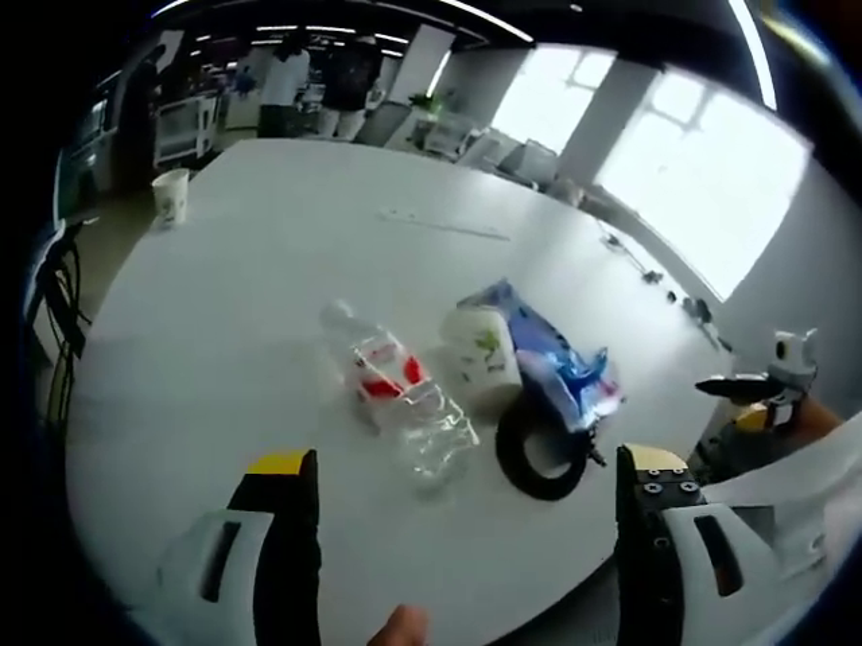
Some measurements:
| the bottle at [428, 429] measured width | 0.052 meters |
